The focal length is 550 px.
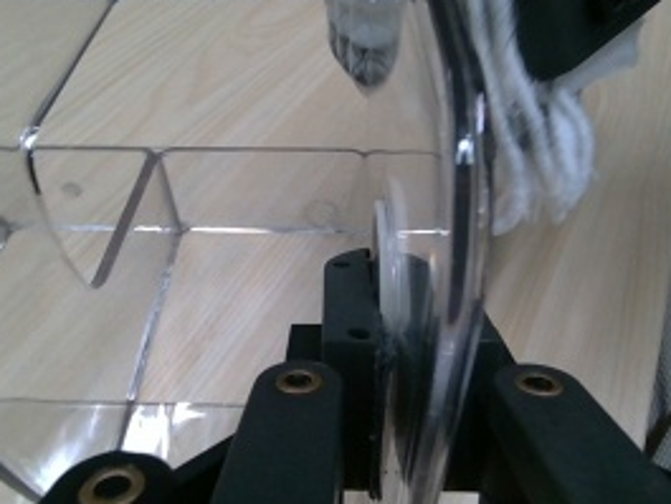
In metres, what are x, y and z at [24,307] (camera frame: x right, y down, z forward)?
(-0.119, 0.021, 0.210)

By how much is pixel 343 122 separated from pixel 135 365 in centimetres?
15.9

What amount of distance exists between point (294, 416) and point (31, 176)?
0.245 m

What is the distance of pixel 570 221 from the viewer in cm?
23.6

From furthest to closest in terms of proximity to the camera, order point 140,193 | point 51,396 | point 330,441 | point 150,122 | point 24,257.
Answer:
1. point 150,122
2. point 140,193
3. point 24,257
4. point 51,396
5. point 330,441

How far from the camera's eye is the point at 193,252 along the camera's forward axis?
22.8 cm

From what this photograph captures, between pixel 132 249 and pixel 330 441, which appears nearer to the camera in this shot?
pixel 330 441

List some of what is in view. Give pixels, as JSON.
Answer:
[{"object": "thin clear wall", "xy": [457, 155]}]

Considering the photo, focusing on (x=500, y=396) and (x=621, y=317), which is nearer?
(x=500, y=396)

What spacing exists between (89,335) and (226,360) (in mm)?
53

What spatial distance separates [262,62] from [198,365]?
0.199 metres

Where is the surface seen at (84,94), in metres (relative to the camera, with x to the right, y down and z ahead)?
(-0.137, -0.085, 0.303)

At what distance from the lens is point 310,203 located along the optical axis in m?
0.246

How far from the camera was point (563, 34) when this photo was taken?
0.407ft

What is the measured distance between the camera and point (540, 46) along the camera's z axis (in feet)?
0.414

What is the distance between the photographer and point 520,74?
0.422ft

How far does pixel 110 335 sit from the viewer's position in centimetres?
20.1

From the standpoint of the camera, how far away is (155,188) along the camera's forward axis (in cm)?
25.3
